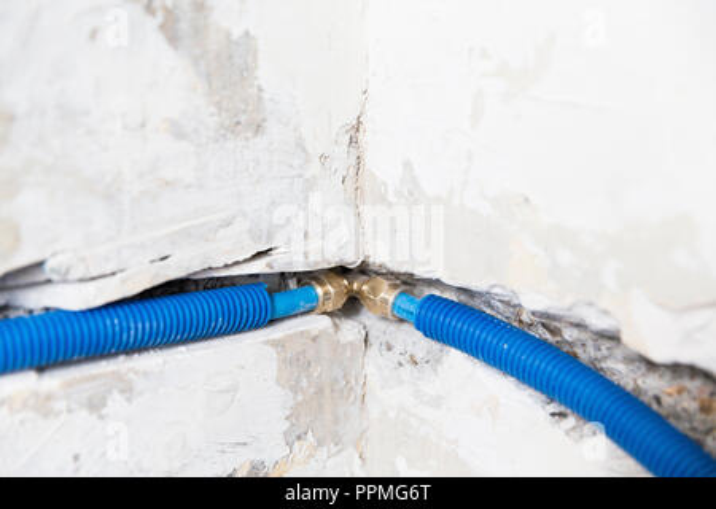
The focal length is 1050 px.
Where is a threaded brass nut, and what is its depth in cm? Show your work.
Pixel: (377, 295)
Endpoints: (350, 282), (392, 301)
Size in pixels = sqrt((392 - 350)**2 + (301 - 282)**2) = 46 px
Physical size ~ 2.6 cm
Depth = focal length * physical size / size in pixels = 1050 * 2.6 / 46 = 59.3 cm
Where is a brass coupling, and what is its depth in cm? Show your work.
Pixel: (357, 288)
Endpoints: (307, 282), (403, 290)
Size in pixels = sqrt((403 - 307)**2 + (290 - 282)**2) = 96 px
Physical size ~ 5.4 cm
Depth = focal length * physical size / size in pixels = 1050 * 5.4 / 96 = 59.1 cm
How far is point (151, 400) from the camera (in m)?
0.524
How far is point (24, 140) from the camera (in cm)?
47.7
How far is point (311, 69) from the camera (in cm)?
54.7
